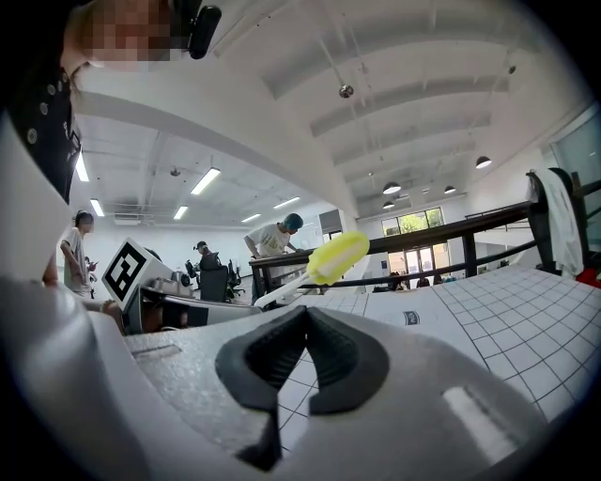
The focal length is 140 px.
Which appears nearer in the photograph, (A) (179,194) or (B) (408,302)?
(B) (408,302)

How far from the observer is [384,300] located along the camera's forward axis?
1.724ft

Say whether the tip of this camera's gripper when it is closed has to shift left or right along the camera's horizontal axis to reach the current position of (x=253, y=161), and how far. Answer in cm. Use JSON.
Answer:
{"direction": "left", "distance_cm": 62.1}

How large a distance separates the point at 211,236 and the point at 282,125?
509.2cm

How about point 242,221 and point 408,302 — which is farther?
point 242,221

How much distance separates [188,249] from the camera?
4.51 m

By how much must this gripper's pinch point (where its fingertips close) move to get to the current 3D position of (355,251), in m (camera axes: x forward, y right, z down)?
(0.062, 0.072, -0.034)

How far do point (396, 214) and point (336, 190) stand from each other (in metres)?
3.24

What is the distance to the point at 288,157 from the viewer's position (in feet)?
6.68

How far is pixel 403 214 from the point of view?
5064 mm

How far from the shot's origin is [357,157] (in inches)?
143.32

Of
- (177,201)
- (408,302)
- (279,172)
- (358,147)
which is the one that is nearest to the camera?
(408,302)

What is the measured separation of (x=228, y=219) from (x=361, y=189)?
18.713 feet

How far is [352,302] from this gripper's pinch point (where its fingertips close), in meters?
0.60

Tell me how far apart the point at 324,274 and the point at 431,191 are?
22.397 feet

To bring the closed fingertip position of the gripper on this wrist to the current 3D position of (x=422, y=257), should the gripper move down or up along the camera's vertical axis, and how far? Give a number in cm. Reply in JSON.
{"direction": "down", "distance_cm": 88.7}

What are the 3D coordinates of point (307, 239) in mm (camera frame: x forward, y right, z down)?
(5538, 180, 135)

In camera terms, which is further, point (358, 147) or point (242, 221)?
point (242, 221)

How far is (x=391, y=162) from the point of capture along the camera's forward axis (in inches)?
150.04

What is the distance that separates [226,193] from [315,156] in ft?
10.68

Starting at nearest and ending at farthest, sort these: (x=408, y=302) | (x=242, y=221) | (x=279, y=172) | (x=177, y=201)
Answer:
(x=408, y=302) < (x=279, y=172) < (x=177, y=201) < (x=242, y=221)

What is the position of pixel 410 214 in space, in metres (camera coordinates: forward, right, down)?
(4.934, 4.397, -0.855)

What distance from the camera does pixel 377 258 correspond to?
574.8cm

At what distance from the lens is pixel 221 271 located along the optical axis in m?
1.24

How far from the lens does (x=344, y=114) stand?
2.45 m

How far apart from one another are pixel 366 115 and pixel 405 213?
13.878ft

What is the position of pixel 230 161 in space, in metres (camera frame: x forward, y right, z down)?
(3.065, -1.801, -1.855)
